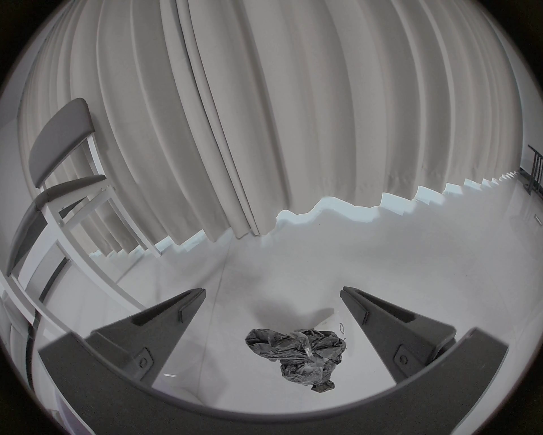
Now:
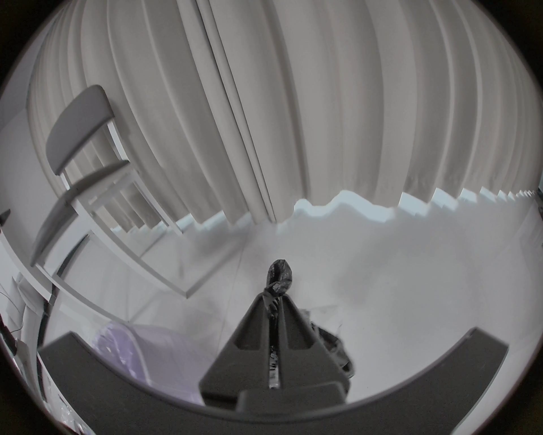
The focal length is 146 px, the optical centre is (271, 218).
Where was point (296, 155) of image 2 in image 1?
[274, 165]
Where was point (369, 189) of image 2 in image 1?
[349, 191]
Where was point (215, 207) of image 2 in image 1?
[194, 224]
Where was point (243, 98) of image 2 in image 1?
[218, 108]
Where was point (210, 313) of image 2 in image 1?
[190, 340]
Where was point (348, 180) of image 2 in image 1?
[327, 185]
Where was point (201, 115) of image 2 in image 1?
[178, 128]
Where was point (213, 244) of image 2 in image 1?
[192, 264]
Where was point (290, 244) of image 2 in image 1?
[275, 257]
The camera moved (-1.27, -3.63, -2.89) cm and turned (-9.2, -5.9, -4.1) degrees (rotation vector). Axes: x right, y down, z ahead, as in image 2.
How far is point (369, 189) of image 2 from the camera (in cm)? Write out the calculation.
In image 1: (349, 191)
Lens distortion: too large to triangulate
Estimated depth ≈ 44.8 cm
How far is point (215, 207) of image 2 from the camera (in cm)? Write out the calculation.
In image 1: (194, 224)
Lens distortion: too large to triangulate
Estimated depth ≈ 66.0 cm
